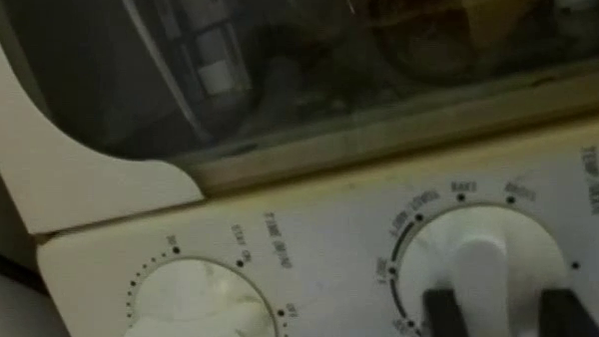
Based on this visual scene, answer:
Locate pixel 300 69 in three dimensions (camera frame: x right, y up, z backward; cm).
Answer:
(0.1, 2.3, -17.3)

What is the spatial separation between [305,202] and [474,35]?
0.174 ft

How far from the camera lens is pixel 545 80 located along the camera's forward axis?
0.159 m

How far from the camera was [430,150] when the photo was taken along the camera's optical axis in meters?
0.159

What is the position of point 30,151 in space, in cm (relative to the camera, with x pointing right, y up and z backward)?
(-6.3, 0.4, -18.2)

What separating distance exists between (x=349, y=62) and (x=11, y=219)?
0.115 meters

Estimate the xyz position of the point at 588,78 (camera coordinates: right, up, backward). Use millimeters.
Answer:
(62, 19, -155)

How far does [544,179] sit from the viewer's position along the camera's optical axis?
15.4 cm

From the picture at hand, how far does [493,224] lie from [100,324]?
0.100 metres

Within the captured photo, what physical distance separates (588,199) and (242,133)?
0.262ft

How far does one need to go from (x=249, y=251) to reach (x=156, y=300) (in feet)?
0.090

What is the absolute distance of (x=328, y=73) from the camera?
17.2cm

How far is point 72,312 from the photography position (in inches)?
7.40

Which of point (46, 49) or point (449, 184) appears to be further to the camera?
point (46, 49)

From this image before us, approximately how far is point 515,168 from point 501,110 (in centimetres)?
1.4

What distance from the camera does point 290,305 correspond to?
0.567ft

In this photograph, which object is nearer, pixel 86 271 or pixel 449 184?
pixel 449 184

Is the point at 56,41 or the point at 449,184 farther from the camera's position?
the point at 56,41

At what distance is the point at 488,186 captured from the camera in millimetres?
155

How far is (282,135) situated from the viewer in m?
0.171

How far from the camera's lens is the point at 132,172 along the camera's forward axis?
17.6cm
